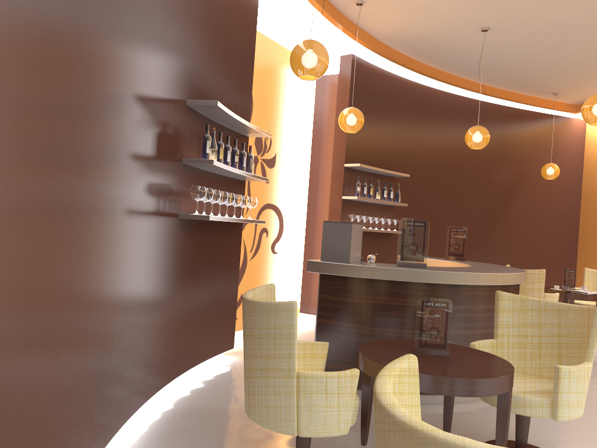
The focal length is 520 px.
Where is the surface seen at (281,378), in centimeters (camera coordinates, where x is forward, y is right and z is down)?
(253, -8, 75)

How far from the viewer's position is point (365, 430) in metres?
3.22

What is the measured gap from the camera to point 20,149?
1.42 m

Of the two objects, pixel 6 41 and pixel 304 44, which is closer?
pixel 6 41

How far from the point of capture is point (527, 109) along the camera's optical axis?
9779 millimetres

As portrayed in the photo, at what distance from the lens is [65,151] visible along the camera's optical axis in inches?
73.9

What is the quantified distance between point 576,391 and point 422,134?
232 inches

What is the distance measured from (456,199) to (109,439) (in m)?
7.24

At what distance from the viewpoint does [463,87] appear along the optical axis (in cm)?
855

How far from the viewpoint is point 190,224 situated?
4.19 metres

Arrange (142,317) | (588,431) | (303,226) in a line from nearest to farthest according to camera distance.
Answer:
(142,317) < (588,431) < (303,226)

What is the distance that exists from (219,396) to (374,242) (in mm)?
4220

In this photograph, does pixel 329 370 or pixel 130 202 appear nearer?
pixel 130 202

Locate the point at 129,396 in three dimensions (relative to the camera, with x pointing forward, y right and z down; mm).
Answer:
(3199, -1048, 1066)

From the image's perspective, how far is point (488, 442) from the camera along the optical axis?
350 centimetres

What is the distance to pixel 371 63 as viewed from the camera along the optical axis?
771cm

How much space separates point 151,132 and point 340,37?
4211 millimetres

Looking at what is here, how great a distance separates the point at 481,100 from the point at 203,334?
268 inches

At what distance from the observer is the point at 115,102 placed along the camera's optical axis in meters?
2.57

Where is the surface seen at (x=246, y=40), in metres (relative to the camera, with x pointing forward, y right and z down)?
(5.07, -0.51, -1.80)

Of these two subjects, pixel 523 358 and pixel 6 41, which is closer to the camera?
pixel 6 41

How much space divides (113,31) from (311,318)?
598cm

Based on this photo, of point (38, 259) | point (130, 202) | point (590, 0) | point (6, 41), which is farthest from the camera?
point (590, 0)
